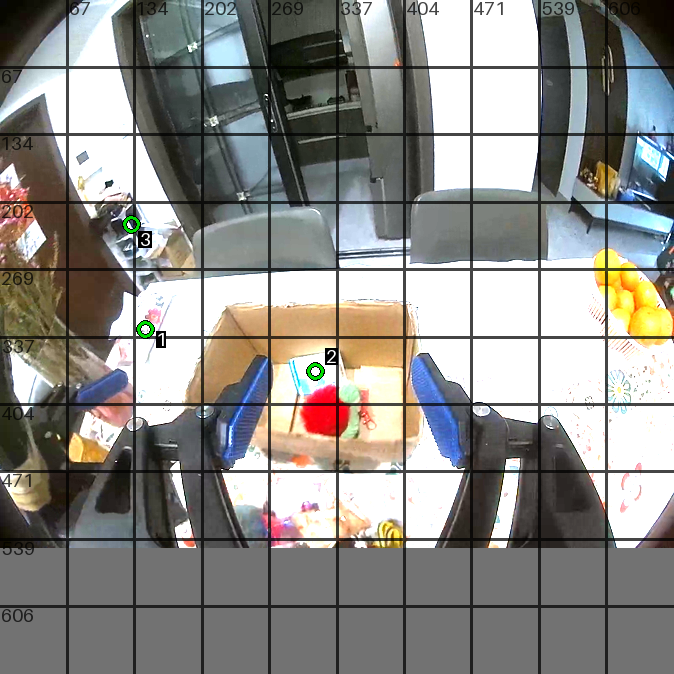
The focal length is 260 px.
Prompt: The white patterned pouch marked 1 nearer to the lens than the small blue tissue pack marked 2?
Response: no

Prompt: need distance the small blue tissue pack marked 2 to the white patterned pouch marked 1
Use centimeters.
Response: approx. 43.5 cm

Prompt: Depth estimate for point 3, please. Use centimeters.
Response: approx. 130.2 cm

